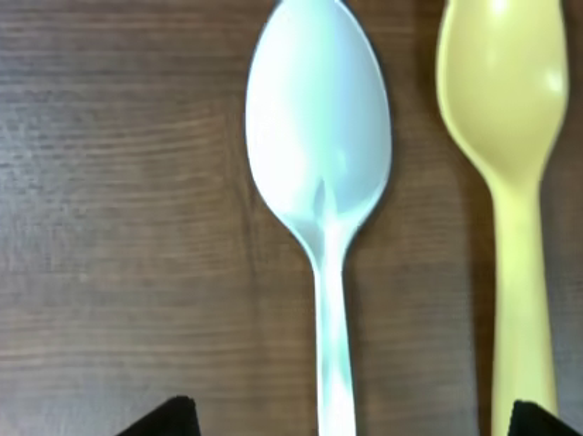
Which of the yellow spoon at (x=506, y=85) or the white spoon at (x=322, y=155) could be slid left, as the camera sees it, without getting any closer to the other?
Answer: the white spoon
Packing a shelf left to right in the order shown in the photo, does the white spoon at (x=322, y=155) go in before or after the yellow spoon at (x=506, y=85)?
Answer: before
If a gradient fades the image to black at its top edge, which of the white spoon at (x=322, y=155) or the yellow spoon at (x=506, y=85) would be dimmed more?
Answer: the yellow spoon
